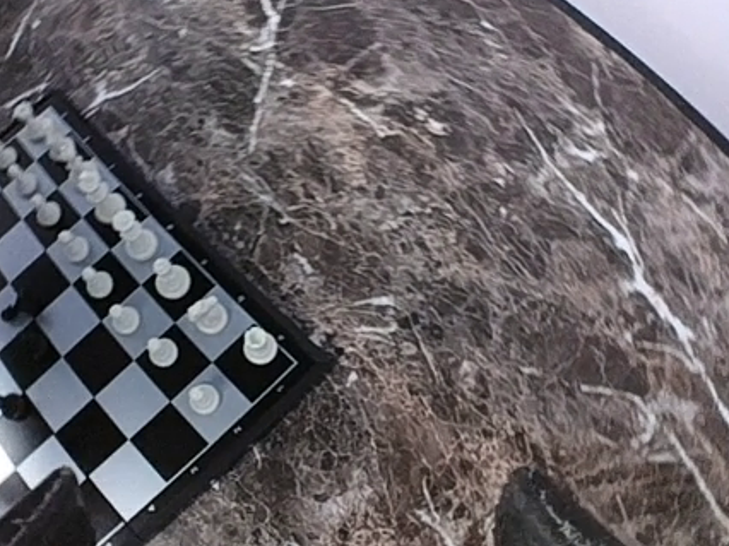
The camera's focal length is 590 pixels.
Does reaching the black pawn at (12, 404) mean moving the hand left or right?

left

Tell me the gap between the fingertips and the board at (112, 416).

23.6 cm

What is the forward (approach-axis) distance from the jaw tips to the black pawn at (12, 404)?

15.5 cm

